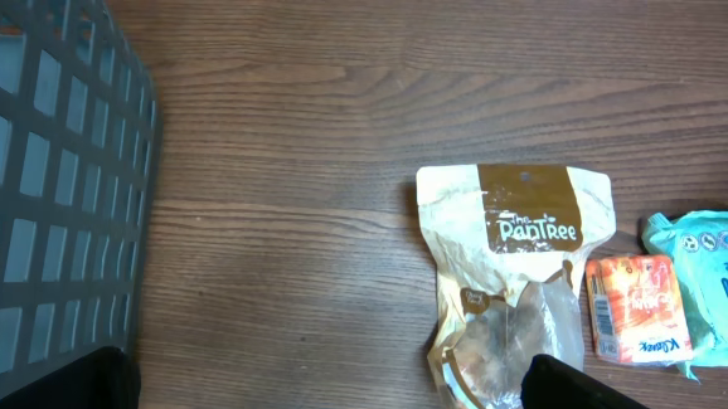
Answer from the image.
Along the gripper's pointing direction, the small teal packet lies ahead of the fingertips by 19.3 cm.
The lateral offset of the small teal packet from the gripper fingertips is 26.7 cm to the right.
